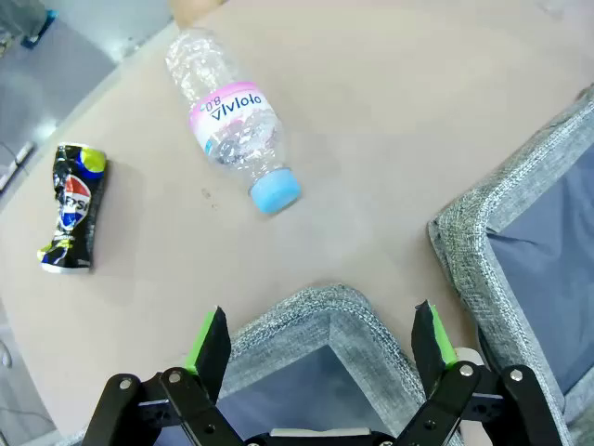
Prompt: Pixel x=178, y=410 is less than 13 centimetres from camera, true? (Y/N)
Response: Y

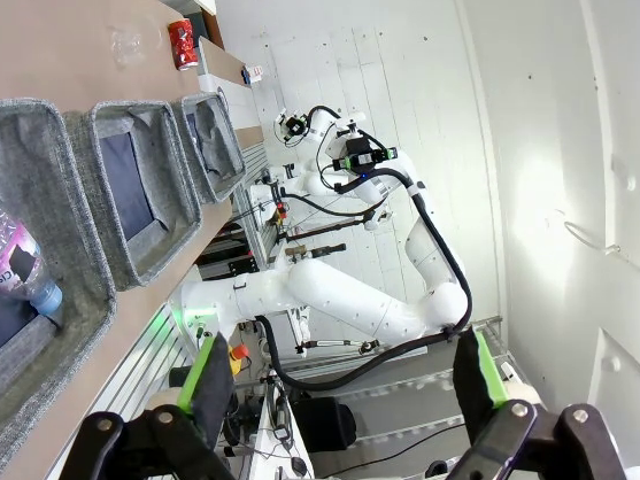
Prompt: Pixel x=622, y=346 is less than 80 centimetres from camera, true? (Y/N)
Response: N

